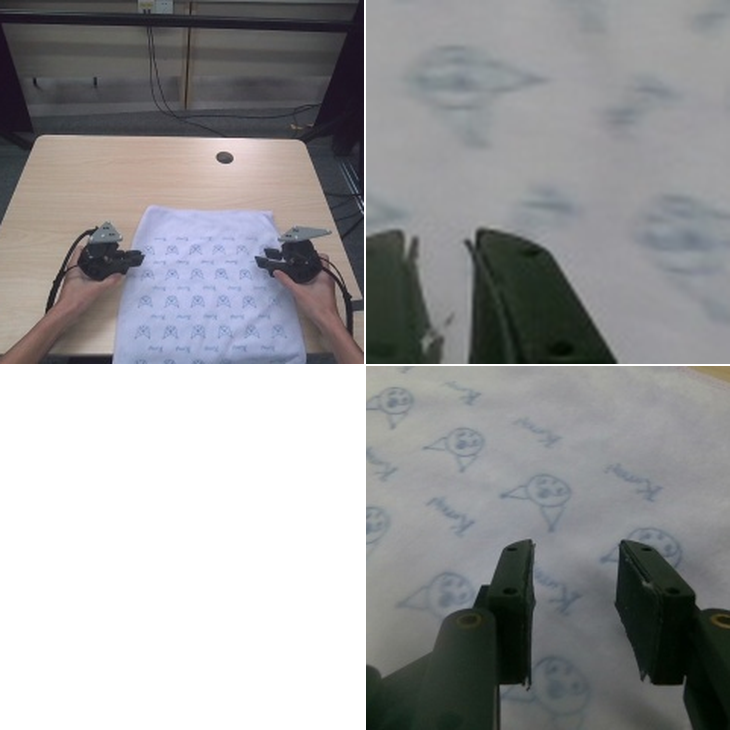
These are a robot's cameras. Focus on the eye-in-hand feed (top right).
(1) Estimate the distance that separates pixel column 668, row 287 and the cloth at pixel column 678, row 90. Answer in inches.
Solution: 2.4 in.
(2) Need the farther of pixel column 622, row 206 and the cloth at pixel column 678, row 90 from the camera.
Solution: The cloth at pixel column 678, row 90.
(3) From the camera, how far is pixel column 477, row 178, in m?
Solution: 0.157 m.
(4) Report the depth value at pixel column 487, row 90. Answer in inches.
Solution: 6.9 in.
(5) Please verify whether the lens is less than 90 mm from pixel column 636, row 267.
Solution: No.
